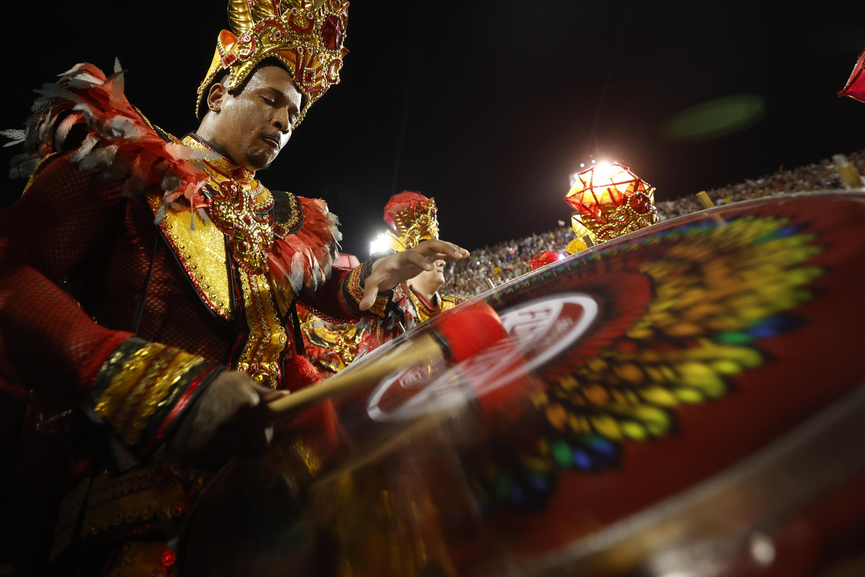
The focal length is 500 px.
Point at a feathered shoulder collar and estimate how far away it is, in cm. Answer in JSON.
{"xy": [160, 165], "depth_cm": 67.4}
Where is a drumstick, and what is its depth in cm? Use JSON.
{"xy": [423, 346], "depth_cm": 48.9}
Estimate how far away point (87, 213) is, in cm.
58.1
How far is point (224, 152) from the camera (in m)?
0.876
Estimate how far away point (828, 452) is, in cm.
23.2
